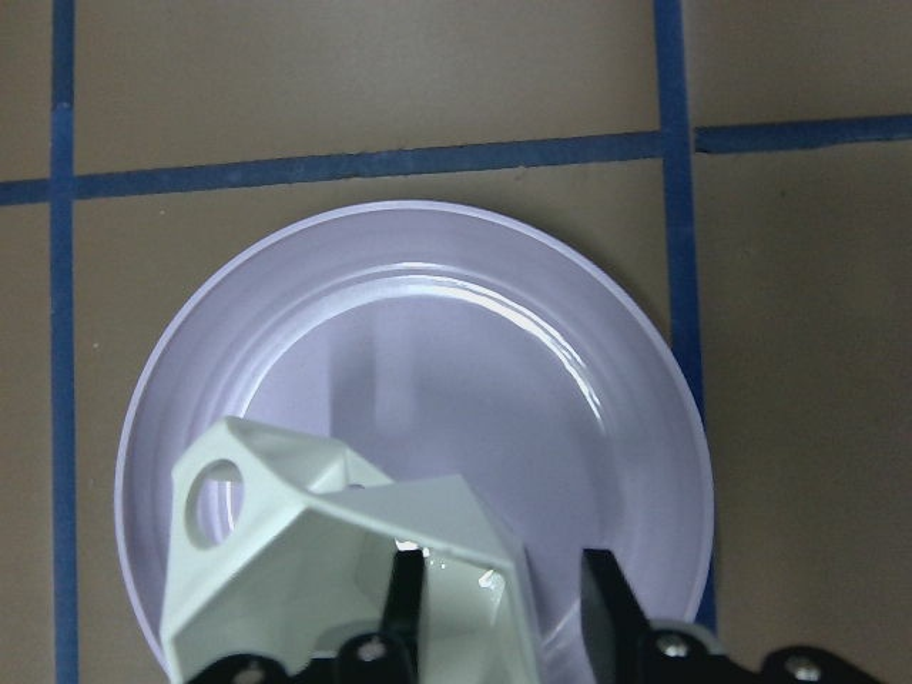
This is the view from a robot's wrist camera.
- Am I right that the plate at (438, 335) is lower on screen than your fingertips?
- no
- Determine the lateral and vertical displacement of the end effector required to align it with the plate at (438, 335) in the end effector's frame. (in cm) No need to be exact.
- left: 2 centimetres, up: 5 centimetres
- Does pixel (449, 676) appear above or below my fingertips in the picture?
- below
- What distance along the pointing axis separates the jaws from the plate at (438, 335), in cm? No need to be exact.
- 8 centimetres
